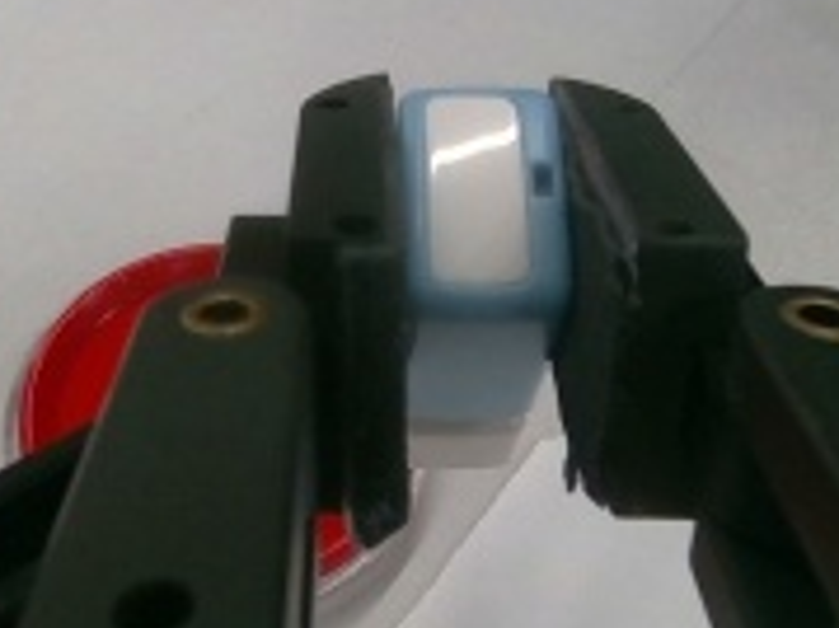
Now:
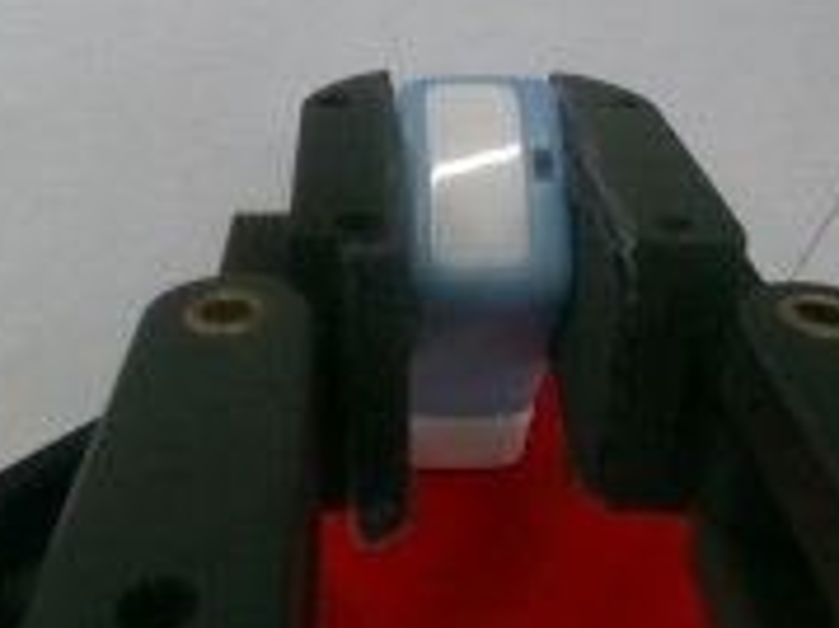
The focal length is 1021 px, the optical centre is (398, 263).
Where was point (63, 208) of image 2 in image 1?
out of view
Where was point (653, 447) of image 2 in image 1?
on the gripper
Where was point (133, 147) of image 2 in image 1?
out of view
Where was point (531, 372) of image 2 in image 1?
on the gripper
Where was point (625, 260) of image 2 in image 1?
on the gripper
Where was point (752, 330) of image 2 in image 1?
on the gripper
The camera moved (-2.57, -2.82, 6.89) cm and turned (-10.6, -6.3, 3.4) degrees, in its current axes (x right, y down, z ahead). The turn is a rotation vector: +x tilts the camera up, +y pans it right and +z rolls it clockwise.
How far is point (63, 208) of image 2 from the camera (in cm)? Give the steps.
In image 1: out of view, so can't triangulate
Depth by eye ~ 15.8 cm
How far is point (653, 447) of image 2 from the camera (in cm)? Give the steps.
In image 1: it moves with the camera, so can't triangulate
Depth by eye ~ 8.8 cm
